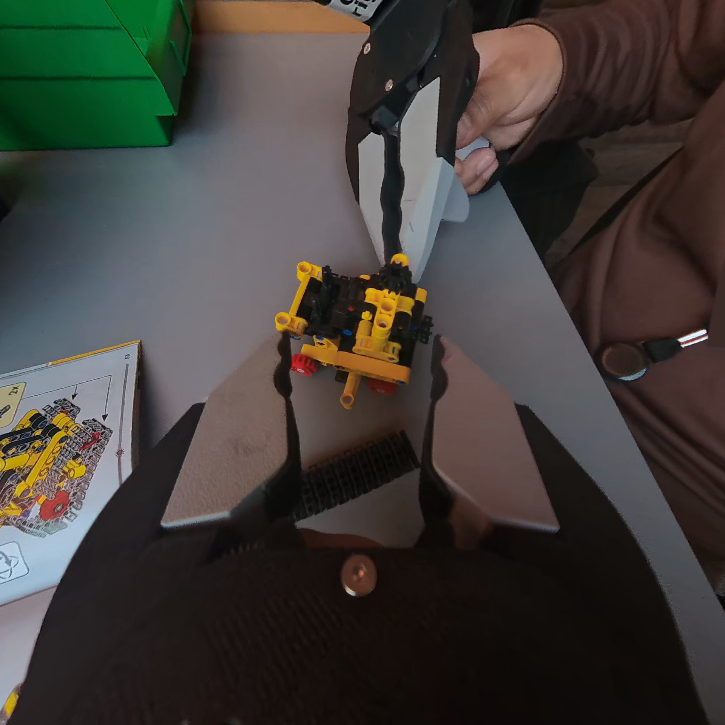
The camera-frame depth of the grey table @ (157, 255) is 0.217 m.
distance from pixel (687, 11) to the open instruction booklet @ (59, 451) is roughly 0.524 m
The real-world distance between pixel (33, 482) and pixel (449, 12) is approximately 0.302 m.
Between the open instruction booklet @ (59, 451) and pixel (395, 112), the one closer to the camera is the open instruction booklet @ (59, 451).
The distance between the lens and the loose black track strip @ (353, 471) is 0.158 m.
